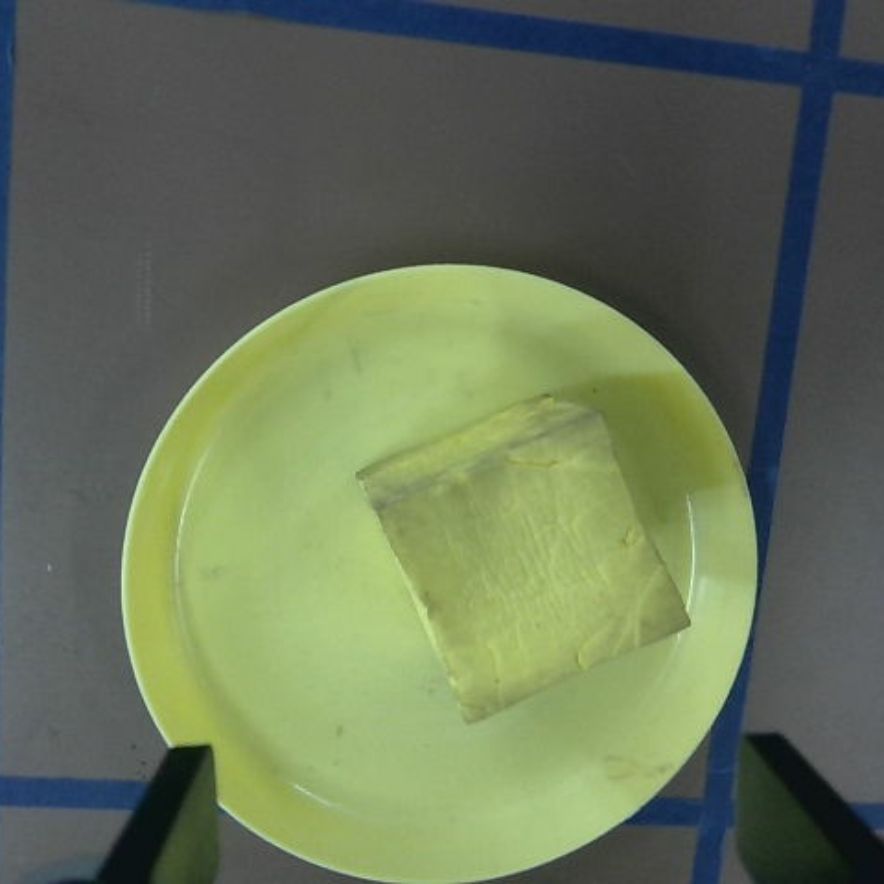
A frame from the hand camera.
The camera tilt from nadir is 11°.
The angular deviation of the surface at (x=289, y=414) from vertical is 84°.
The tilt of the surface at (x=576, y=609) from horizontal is 3°.
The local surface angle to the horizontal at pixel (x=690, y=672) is 26°.
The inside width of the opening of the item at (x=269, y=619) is 0.18m.
